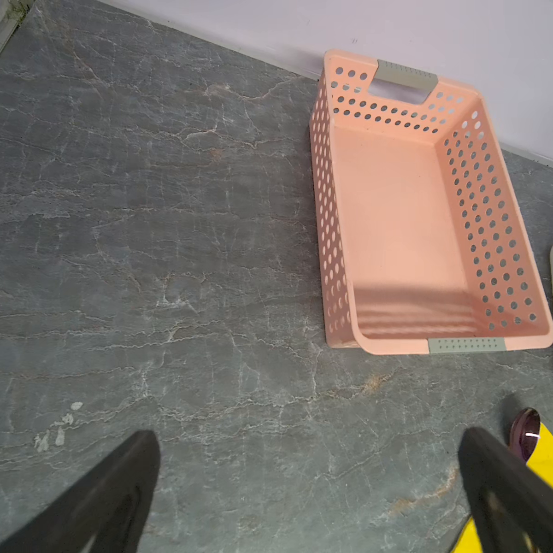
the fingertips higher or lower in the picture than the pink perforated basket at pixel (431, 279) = lower
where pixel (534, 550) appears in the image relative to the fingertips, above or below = below
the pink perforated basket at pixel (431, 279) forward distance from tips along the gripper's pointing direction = 10.4 inches
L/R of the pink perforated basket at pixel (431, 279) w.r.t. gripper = right
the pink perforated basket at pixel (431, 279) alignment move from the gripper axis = 6.2 inches right, 3.3 inches down
